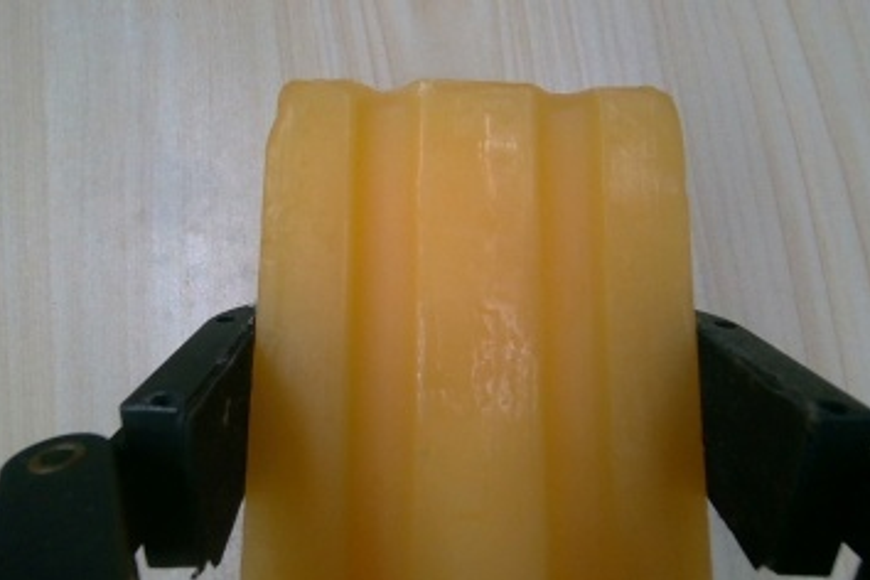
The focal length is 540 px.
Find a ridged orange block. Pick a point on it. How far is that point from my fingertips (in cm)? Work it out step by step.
Where the fingertips would meet: pixel (454, 325), depth ≈ 11.2 cm
Ridged orange block: pixel (475, 433), depth ≈ 7.7 cm
Ahead = object depth − fingertip depth = 7.7 − 11.2 = -3.5 cm
Right of the fingertips ≈ 0.0 cm
Down from the fingertips ≈ 1.3 cm
Straight-line distance = √(ahead² + right² + down²) = √((-3.5)² + 0.0² + 1.3²) = 3.7 cm
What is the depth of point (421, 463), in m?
0.076
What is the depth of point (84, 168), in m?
0.183
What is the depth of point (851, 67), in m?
0.187
